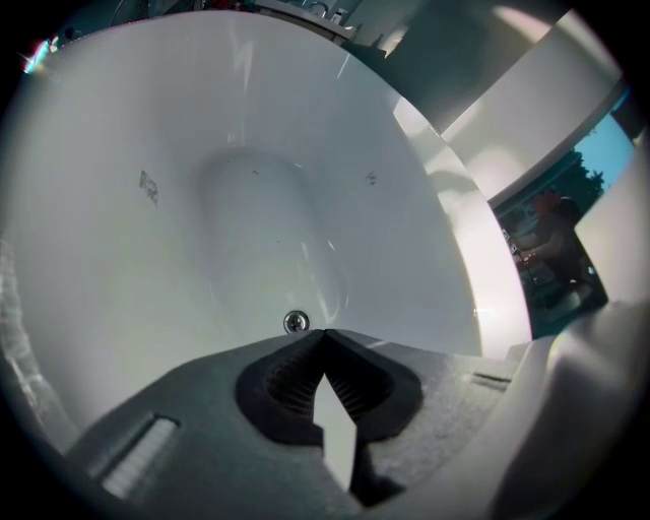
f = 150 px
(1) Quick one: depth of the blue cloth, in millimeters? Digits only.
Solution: Not in view
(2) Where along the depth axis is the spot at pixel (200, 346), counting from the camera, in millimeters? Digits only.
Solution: 280
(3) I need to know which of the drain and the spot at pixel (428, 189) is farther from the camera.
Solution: drain
